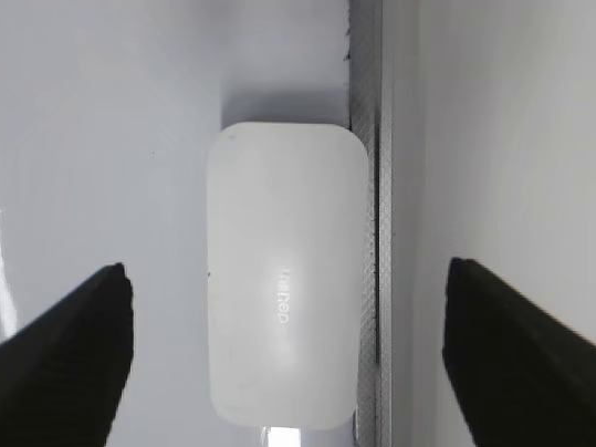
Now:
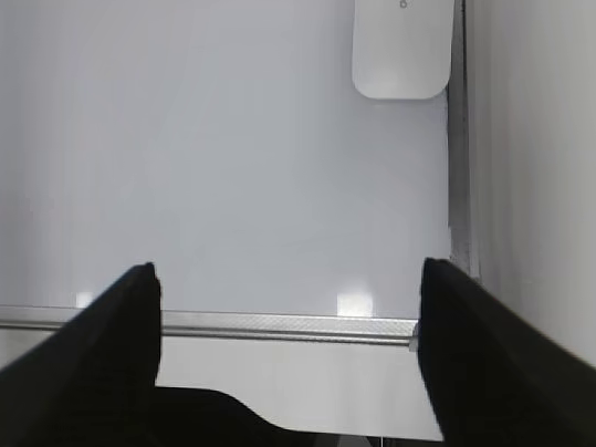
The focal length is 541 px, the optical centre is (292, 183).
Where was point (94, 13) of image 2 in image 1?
out of view
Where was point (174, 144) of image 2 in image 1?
out of view
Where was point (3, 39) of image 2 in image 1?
out of view
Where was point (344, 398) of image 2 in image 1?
out of view
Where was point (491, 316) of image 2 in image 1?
on the gripper
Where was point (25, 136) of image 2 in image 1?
out of view
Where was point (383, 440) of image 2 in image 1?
out of view
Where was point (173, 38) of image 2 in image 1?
out of view
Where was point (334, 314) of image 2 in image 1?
out of view
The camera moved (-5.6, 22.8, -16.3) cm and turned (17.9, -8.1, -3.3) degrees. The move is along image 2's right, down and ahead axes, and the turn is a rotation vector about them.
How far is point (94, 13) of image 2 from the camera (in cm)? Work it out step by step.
Same point in image 1: out of view, so can't triangulate
Depth ≈ 43.4 cm
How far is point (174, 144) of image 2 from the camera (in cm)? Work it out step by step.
Same point in image 1: out of view, so can't triangulate
Depth ≈ 41.3 cm
